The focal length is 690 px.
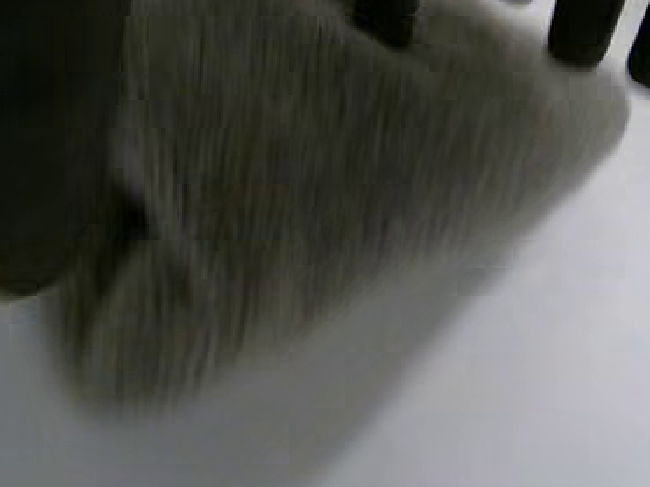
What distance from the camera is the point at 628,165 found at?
13.98 inches

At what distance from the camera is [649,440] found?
0.244 metres

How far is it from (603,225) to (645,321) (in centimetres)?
5.3

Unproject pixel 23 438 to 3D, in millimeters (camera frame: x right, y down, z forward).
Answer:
(-74, 48, 182)

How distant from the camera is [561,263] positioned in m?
0.280

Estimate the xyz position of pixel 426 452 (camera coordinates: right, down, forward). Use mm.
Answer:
(31, 64, 212)

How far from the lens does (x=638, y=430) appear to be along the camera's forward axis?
24.4 centimetres

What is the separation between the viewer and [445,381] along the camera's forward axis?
0.749 feet

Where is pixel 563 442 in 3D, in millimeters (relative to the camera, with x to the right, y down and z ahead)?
(81, 67, 230)

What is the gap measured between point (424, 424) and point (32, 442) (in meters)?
0.110

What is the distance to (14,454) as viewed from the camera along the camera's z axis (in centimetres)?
18.0

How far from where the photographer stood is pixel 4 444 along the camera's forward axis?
180mm

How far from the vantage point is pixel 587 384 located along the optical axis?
0.246 m

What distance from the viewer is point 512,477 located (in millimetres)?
217
